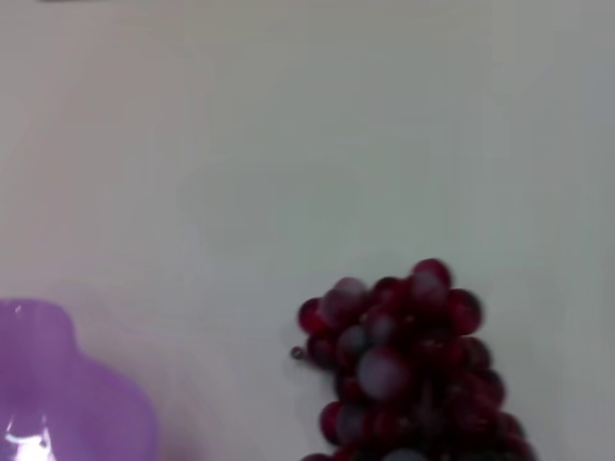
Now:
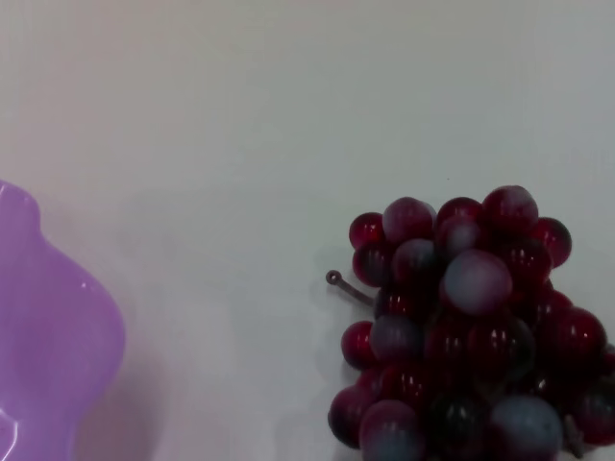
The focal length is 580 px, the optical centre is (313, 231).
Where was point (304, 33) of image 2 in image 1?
[264, 79]
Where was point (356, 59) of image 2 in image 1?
[313, 96]
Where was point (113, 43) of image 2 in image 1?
[100, 126]
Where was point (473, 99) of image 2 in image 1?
[423, 116]
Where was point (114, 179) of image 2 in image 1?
[123, 261]
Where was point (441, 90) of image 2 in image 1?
[394, 113]
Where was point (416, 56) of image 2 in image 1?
[368, 81]
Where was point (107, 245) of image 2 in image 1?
[127, 324]
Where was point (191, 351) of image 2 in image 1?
[209, 408]
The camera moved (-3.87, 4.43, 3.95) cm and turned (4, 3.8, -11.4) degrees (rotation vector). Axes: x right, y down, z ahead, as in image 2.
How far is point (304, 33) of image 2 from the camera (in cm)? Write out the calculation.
Same point in image 1: (264, 79)
Lens distortion: small
Without the rotation = (264, 79) rotated by (-4, -3.8, 11.4) degrees = (253, 110)
Shift in y = 110 - 33 = 77 px
Pixels from centre = 110 - 231 = -121 px
Depth = (focal length * move down - pixels from centre * move ahead) / shift = (580 * 4.43 - (-121) * 3.95) / 77 = (2569.4 - (-477.95)) / 77 = 3047.35 / 77 = 39.6 cm
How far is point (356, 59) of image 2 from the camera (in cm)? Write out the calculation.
Same point in image 1: (313, 96)
Lens distortion: small
Without the rotation = (313, 96) rotated by (-4, -3.8, 11.4) degrees = (297, 137)
Shift in y = 137 - 59 = 78 px
Pixels from centre = 137 - 231 = -94 px
Depth = (focal length * move down - pixels from centre * move ahead) / shift = (580 * 4.43 - (-94) * 3.95) / 78 = (2569.4 - (-371.3)) / 78 = 2940.7 / 78 = 37.7 cm
